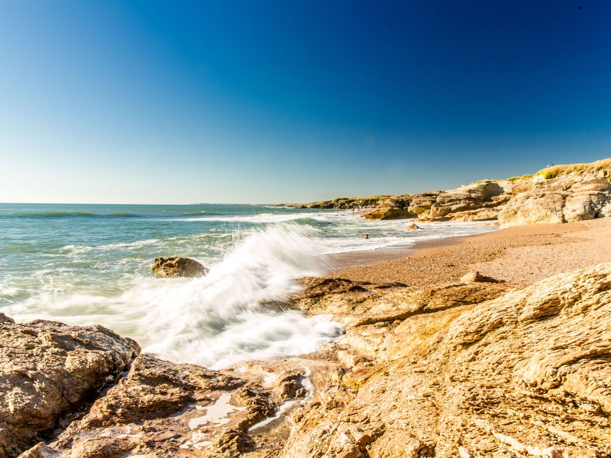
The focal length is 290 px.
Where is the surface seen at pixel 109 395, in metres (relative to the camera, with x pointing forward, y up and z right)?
(2.80, -1.63, -1.91)

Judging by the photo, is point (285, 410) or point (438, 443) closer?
point (438, 443)

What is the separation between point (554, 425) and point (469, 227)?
26729 millimetres

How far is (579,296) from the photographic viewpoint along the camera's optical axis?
2.01 meters

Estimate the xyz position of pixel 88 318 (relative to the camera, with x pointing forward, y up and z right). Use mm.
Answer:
(6623, -2072, -5000)

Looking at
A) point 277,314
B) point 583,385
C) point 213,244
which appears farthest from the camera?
point 213,244

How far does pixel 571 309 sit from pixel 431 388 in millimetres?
1130

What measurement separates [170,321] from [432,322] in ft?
17.2

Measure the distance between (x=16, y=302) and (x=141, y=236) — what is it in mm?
17032

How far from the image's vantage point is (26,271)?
1075cm

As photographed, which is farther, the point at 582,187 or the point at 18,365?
the point at 582,187

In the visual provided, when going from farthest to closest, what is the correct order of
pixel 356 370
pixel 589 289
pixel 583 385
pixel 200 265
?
pixel 200 265 > pixel 356 370 > pixel 589 289 > pixel 583 385

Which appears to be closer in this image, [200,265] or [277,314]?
[277,314]

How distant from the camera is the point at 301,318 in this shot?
5630 mm

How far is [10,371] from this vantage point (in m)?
2.73

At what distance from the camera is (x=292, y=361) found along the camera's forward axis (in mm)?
3994

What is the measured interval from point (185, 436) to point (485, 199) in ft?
140

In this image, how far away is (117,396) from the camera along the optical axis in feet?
9.16

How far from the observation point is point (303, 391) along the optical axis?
315 cm

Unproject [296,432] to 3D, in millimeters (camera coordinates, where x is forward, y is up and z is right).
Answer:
(2329, -1666, -76)

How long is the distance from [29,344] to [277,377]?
278cm

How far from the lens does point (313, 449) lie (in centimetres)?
184

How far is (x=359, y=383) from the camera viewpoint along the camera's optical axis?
9.67 ft
